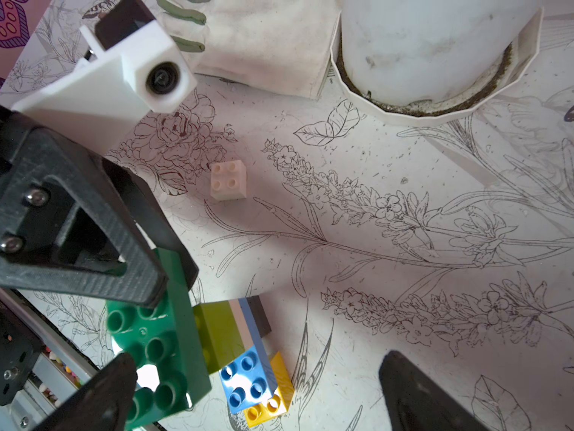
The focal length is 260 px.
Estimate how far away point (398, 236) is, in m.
0.22
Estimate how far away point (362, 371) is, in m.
0.21
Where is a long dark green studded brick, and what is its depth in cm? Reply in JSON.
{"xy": [156, 334], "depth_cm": 10.7}
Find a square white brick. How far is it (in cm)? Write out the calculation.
Location: (226, 172)
Edges: (211, 182), (245, 178)
Apparent span = sqrt((245 - 211)^2 + (182 - 178)^2) = 34 px
Real span: about 3.5 cm
Distance = focal length * real span / apparent span = 260 * 3.5 / 34 = 26.8 cm
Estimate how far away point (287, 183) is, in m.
0.26
